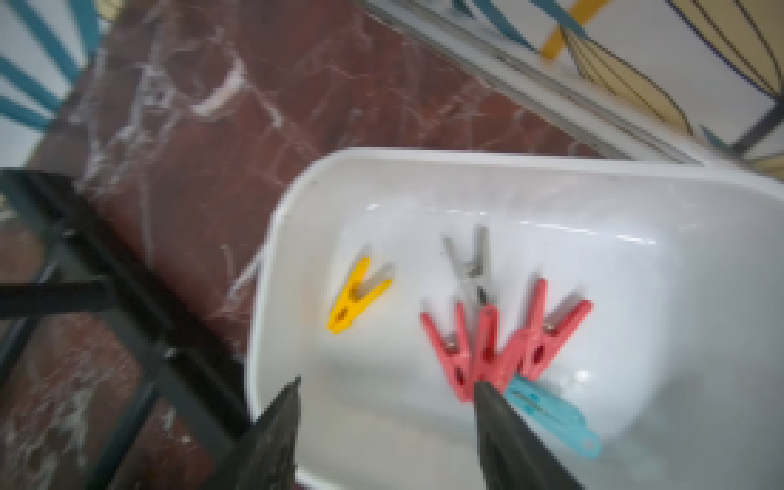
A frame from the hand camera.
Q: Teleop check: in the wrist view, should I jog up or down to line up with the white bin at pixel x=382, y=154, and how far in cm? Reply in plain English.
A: Estimate: 6.1 cm up.
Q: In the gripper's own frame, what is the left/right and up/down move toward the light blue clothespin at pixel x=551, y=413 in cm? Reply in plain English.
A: Move the gripper 9.3 cm right and 6.3 cm down.
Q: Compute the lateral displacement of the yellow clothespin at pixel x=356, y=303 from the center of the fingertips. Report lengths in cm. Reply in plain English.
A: About 2.2 cm left.
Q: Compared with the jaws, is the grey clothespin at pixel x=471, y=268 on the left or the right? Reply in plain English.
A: For the grey clothespin at pixel x=471, y=268, it's right.
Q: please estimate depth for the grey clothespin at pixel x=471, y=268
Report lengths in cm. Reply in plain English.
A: Somewhere near 18.2 cm.
